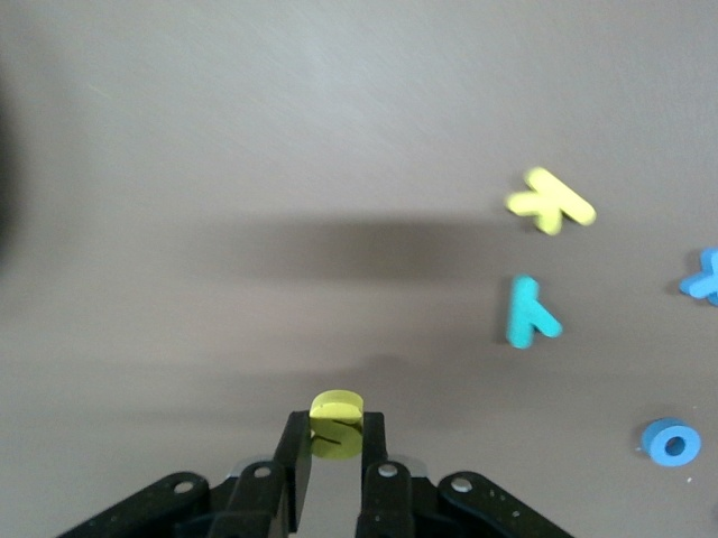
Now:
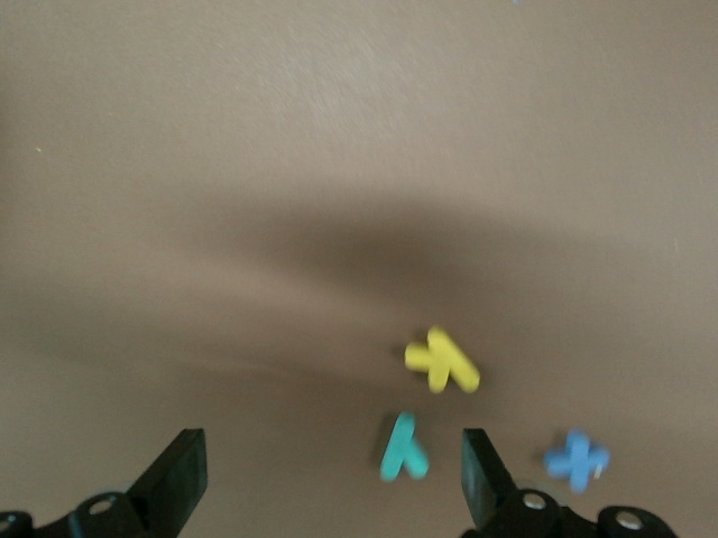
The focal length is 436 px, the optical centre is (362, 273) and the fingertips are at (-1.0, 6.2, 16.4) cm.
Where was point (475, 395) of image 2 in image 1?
[591, 231]
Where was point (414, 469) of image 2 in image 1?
[546, 327]
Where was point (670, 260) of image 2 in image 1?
out of view
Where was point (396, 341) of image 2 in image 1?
[493, 192]
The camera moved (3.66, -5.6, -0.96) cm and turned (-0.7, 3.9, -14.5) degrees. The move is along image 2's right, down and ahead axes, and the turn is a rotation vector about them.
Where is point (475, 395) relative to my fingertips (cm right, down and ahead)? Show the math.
In image 1: (591, 231)
Lens distortion: small
With the camera's turn undone = (591, 231) rotated by (0.7, -3.9, 14.5) degrees = (558, 280)
Shift in y = 280 - 395 = -115 px
Pixels from centre = 280 - 273 = 7 px
Depth = (focal length * move down - pixels from centre * move ahead) / shift = (436 * (-5.6) - 7 * (-0.96)) / (-115) = (-2441.6 - (-6.72)) / (-115) = -2434.88 / (-115) = 21.2 cm
Right of the camera = (x - centre x) * depth / focal length = (475 - 362) * 21.2 / 436 = 5.5 cm
Down from the camera = (y - centre y) * depth / focal length = (395 - 273) * 21.2 / 436 = 5.9 cm
From the fingertips = (right, down, depth) - fingertips = (5.5, 5.9, 21.2) - (-1.0, 6.2, 16.4) = (6.5, -0.3, 4.8) cm
Would the fingertips close on that exact spot? no
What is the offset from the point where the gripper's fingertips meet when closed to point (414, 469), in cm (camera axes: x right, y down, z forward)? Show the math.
In image 1: (546, 327)
Lens distortion: small
With the camera's turn undone = (546, 327) rotated by (0.7, -3.9, 14.5) degrees = (494, 360)
Shift in y = 360 - 469 = -109 px
Pixels from centre = 360 - 273 = 87 px
Depth = (focal length * move down - pixels from centre * move ahead) / shift = (436 * (-5.6) - 87 * (-0.96)) / (-109) = (-2441.6 - (-83.52)) / (-109) = -2358.08 / (-109) = 21.6 cm
Right of the camera = (x - centre x) * depth / focal length = (414 - 362) * 21.6 / 436 = 2.6 cm
Down from the camera = (y - centre y) * depth / focal length = (469 - 273) * 21.6 / 436 = 9.7 cm
From the fingertips = (right, down, depth) - fingertips = (2.6, 9.7, 21.6) - (-1.0, 6.2, 16.4) = (3.6, 3.5, 5.2) cm
Would the fingertips close on that exact spot? no
